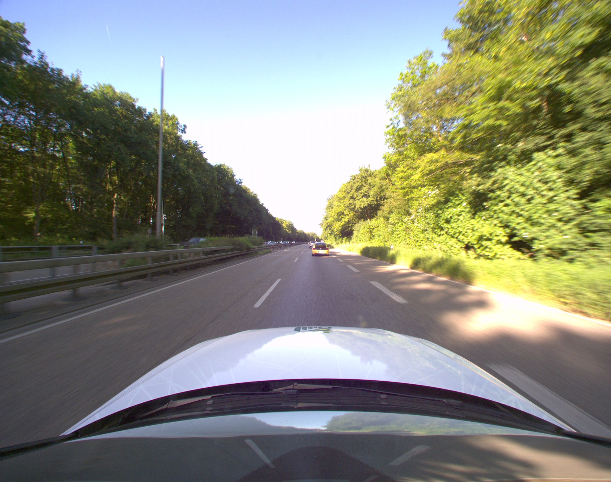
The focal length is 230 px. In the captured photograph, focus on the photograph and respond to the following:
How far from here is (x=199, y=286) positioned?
7716 millimetres

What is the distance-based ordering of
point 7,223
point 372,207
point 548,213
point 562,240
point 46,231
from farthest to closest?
point 372,207 → point 46,231 → point 7,223 → point 548,213 → point 562,240

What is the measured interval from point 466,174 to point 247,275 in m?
11.5

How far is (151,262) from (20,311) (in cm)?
476

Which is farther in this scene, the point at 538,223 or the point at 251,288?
the point at 538,223

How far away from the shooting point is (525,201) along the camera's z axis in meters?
9.40

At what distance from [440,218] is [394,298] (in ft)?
37.3

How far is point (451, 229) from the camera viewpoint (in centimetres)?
1438

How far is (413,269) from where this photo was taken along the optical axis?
12.3 meters

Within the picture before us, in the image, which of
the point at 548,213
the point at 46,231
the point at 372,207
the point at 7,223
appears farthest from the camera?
the point at 372,207

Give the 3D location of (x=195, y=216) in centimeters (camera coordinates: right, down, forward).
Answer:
(-2124, -417, 4245)

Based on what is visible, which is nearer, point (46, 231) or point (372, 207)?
point (46, 231)

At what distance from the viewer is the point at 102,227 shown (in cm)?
2706

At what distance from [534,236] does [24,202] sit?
169ft

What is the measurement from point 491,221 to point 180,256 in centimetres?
1509

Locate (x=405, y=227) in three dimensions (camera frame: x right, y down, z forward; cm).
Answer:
(949, -116, 2274)

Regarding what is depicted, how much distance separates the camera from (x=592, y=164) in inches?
266

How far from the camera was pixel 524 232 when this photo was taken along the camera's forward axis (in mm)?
9260

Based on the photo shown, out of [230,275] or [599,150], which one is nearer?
[599,150]

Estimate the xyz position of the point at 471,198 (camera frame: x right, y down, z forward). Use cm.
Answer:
(809, -205, 1146)

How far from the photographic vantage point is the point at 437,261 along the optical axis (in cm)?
1055

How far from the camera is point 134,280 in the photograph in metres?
8.39

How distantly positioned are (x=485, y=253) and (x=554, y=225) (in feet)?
9.79
